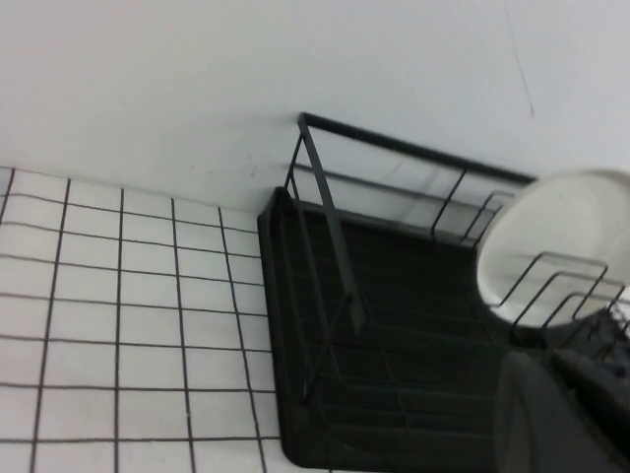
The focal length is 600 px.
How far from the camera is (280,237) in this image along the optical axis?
1.956 feet

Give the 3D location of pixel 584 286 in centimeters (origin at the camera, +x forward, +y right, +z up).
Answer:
(63.7, 28.2, -4.6)

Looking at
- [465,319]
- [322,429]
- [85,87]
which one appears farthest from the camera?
[465,319]

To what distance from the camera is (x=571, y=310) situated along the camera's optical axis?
64.3 centimetres

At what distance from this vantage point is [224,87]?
54.2 centimetres

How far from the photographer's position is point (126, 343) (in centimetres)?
45.2

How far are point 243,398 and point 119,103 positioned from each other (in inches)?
11.06

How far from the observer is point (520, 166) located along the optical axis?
2.208 ft

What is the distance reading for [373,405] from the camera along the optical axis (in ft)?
1.578

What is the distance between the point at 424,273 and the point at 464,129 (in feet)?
0.534

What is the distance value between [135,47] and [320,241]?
257mm

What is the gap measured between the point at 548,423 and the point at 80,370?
391 millimetres

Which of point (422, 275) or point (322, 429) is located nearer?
point (322, 429)

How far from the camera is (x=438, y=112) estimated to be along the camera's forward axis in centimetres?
60.3

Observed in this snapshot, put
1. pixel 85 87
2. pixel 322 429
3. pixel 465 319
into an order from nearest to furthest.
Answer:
1. pixel 322 429
2. pixel 85 87
3. pixel 465 319

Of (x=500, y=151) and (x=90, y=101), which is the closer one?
(x=90, y=101)

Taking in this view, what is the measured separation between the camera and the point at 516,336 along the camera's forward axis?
0.627m

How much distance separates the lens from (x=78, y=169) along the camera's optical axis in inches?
22.52

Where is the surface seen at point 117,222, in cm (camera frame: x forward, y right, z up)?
(55.6, -18.5, 1.9)

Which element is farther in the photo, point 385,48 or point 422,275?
point 422,275

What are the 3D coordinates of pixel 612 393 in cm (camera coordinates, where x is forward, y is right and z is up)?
(9.5, 4.7, -2.4)

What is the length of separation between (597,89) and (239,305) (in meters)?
0.424

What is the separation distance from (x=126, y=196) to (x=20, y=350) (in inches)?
8.51
